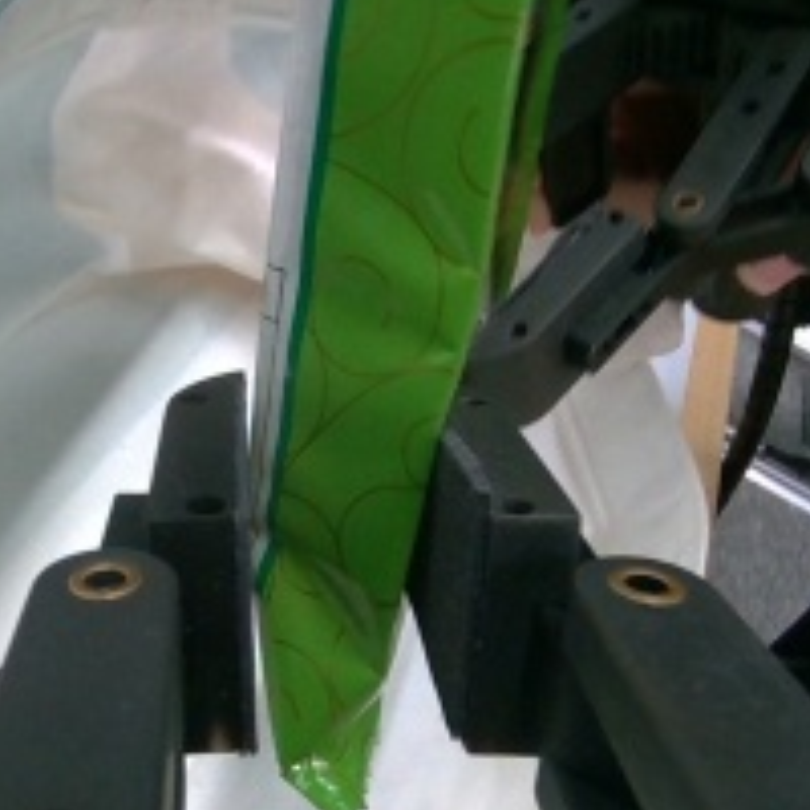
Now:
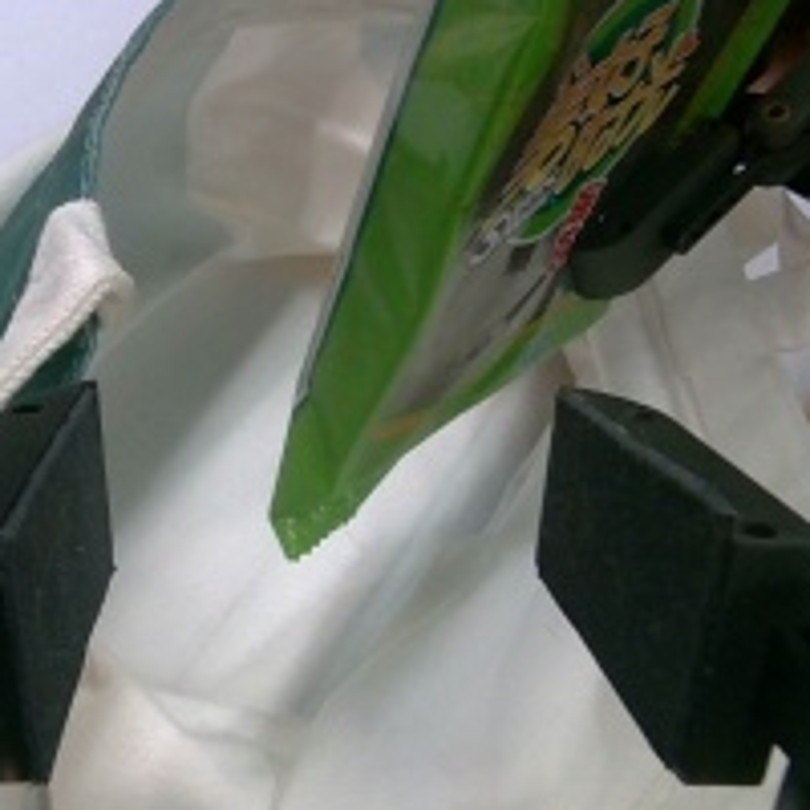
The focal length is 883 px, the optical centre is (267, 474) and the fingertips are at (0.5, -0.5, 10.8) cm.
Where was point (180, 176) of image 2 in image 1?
[45, 185]
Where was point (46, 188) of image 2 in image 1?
out of view
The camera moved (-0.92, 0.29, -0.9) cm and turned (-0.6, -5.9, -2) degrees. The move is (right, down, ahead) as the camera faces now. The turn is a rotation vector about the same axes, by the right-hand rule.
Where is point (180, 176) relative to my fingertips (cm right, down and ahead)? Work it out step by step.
Same point in image 1: (45, 185)
Lens distortion: small
With the camera's turn undone = (45, 185) rotated by (0.6, 5.9, 2) degrees = (149, 175)
Disparity in x = 149 - 180 = -31 px
Pixels from centre = 149 - 267 = -118 px
Depth = (focal length × move right - pixels from centre × move ahead) / disparity = (883 × (-0.92) - (-118) × (-0.9)) / (-31) = (-812.36 - 106.2) / (-31) = -918.56 / (-31) = 29.6 cm
Right of the camera = (x - centre x) × depth / focal length = (180 - 267) × 29.6 / 883 = -2.9 cm
Down from the camera = (y - centre y) × depth / focal length = (176 - 474) × 29.6 / 883 = -10.0 cm
From the fingertips = (right, down, depth) - fingertips = (-2.9, -10.0, 29.6) - (0.5, -0.5, 10.8) = (-3.4, -9.5, 18.8) cm
Would the fingertips close on that exact spot? no
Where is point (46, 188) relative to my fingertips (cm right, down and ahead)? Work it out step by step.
Same point in image 1: out of view, so can't triangulate
Depth ≈ 16.6 cm
Right of the camera = (x - centre x) × depth / focal length = (46 - 267) × 16.6 / 883 = -4.2 cm
Down from the camera = (y - centre y) × depth / focal length = (188 - 474) × 16.6 / 883 = -5.4 cm
From the fingertips = (right, down, depth) - fingertips = (-4.2, -5.4, 16.6) - (0.5, -0.5, 10.8) = (-4.7, -4.9, 5.8) cm
Would the fingertips close on that exact spot? no
